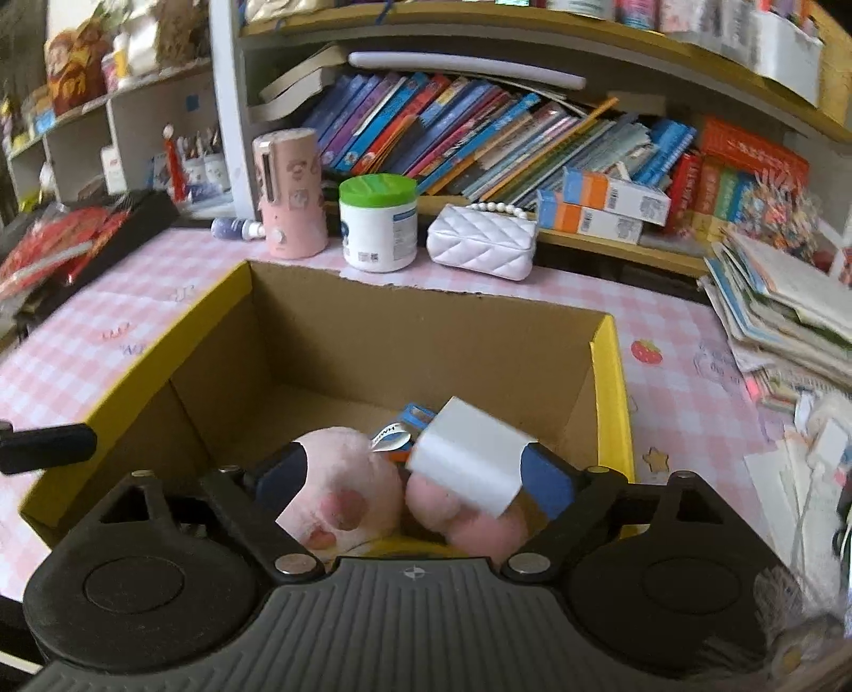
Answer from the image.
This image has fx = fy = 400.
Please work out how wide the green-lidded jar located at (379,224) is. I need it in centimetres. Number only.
8.7

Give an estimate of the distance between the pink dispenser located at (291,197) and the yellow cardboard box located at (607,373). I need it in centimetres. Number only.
41.4

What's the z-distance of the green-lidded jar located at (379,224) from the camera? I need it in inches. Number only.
16.7

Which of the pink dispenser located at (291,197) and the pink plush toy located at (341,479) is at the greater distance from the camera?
pink dispenser

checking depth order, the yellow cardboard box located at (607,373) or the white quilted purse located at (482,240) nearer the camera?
yellow cardboard box

